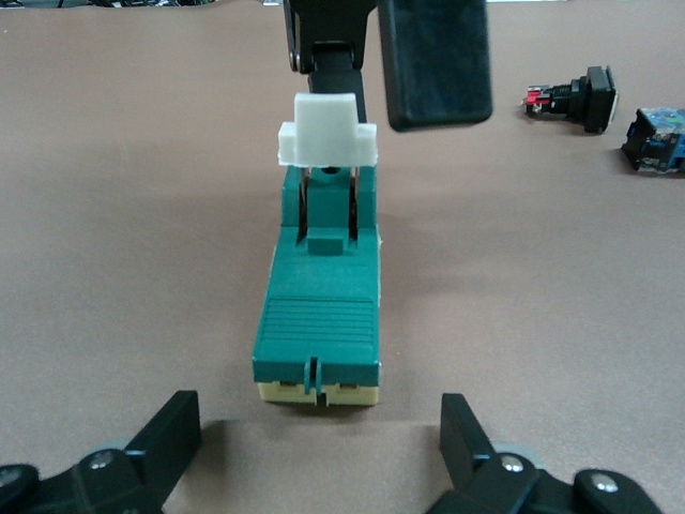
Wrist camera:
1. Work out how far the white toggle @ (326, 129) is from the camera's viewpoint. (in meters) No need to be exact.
0.16m from the camera.
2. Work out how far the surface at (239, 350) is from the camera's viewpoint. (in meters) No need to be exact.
0.17m from the camera.
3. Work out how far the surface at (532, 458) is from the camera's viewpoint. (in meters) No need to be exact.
0.14m from the camera.
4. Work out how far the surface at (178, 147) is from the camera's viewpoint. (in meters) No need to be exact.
0.30m from the camera.
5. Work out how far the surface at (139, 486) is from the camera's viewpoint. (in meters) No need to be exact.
0.09m from the camera.
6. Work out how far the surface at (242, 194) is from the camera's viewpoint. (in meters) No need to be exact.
0.26m from the camera.
